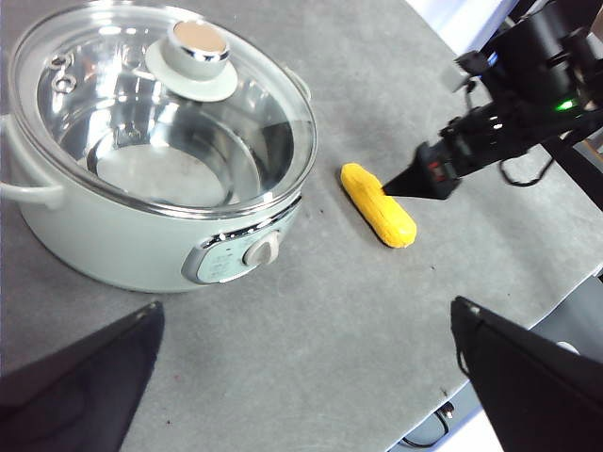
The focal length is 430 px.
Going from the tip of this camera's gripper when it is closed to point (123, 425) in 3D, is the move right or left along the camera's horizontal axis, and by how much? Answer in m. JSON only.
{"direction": "left", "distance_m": 0.046}

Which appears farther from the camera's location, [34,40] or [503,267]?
[503,267]

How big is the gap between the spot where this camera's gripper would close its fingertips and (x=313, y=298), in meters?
0.329

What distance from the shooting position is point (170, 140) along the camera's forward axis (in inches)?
17.72

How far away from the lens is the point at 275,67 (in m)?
0.432

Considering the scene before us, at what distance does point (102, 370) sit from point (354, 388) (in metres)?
0.356

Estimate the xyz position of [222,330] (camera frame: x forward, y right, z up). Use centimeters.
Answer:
(39.7, -7.9, -9.7)

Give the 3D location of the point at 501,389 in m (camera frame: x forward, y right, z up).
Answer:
(0.106, 0.048, -0.040)

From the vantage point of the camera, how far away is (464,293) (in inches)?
21.88

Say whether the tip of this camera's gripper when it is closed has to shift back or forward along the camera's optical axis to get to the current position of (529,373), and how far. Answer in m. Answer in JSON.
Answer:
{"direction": "back", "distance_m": 0.038}

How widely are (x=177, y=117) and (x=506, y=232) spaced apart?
51.4 centimetres

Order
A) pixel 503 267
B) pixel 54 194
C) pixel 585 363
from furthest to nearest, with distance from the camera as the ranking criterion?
1. pixel 503 267
2. pixel 54 194
3. pixel 585 363

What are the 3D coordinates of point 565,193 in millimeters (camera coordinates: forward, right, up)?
(825, 494, 64)

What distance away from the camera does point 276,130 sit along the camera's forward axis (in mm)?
429

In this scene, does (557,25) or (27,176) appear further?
(557,25)

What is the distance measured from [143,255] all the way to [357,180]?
1.033 feet

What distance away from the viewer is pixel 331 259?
49.8 cm

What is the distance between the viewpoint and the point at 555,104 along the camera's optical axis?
374mm

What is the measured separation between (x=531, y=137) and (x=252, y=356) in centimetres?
33.0

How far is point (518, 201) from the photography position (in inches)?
29.09

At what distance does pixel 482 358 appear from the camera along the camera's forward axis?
114mm

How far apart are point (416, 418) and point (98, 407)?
0.394 meters

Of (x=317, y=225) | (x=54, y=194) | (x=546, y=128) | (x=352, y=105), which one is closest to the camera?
(x=54, y=194)

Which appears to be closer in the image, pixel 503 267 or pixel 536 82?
pixel 536 82

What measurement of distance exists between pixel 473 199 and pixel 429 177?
0.240 m

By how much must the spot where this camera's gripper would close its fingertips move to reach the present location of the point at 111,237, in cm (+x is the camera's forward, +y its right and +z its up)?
(17.1, -13.9, 1.9)

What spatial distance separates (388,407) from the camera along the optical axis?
1.380 ft
